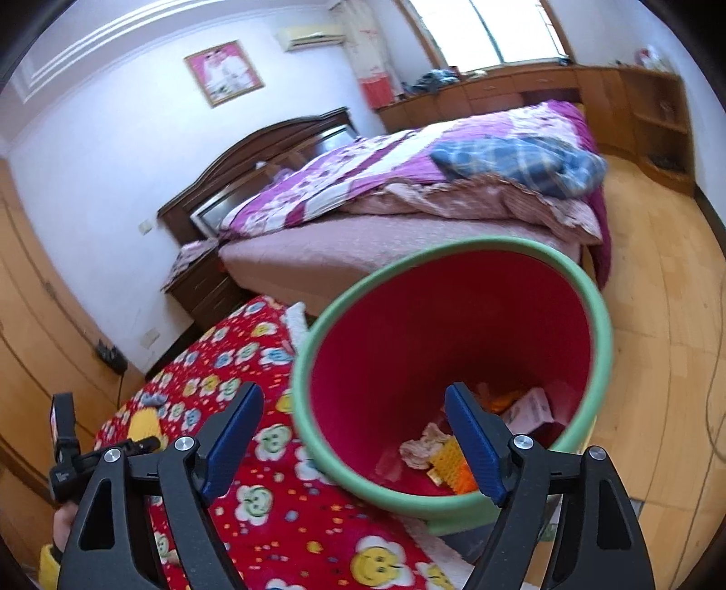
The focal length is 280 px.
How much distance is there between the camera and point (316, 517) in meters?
0.142

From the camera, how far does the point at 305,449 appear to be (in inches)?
6.81

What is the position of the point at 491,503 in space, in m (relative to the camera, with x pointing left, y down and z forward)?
(-0.069, 0.099, 0.106)

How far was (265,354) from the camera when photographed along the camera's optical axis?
0.316m

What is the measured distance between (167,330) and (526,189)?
2275mm

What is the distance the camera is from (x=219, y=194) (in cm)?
183.1

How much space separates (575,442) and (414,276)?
0.725ft

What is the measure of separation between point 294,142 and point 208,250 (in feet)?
4.261

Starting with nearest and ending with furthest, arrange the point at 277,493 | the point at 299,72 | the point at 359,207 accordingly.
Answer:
1. the point at 277,493
2. the point at 359,207
3. the point at 299,72

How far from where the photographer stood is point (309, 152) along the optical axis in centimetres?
224.6

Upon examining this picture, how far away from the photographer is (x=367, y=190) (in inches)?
31.12

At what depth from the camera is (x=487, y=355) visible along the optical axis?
0.318 metres

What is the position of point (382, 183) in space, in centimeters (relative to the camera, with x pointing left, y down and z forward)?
(-7.1, -35.8, 73.5)

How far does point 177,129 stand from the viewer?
4.973ft

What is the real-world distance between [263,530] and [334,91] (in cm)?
332.8

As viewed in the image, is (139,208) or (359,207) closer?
(359,207)

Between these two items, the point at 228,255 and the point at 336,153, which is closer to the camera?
the point at 228,255
